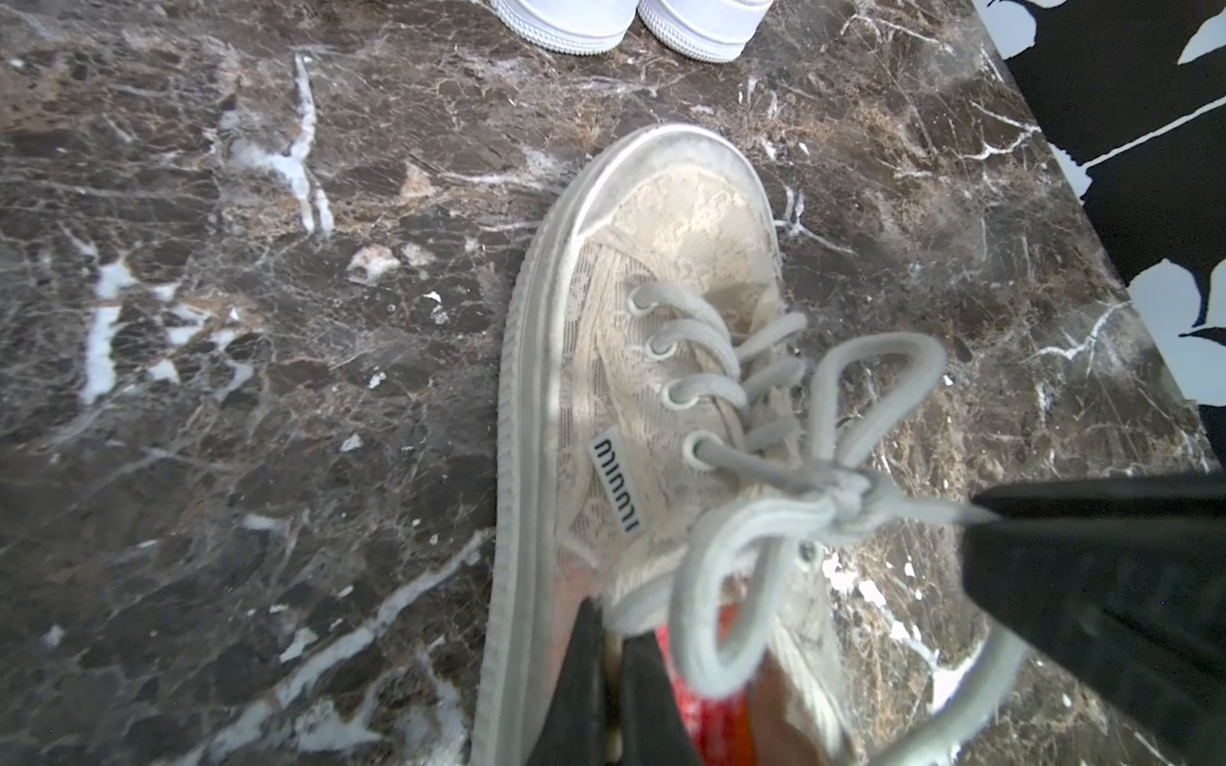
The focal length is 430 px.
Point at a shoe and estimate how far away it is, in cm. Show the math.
Position in the image: (576, 27)
Edges: (509, 27), (628, 27)
Apparent size = 628 - 509 = 119 px
True size ≈ 5.7 cm
Depth = focal length × true size / apparent size = 430 × 5.7 / 119 = 20.6 cm
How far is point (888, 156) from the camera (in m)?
0.304
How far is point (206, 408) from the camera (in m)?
0.123
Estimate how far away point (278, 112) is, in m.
0.153
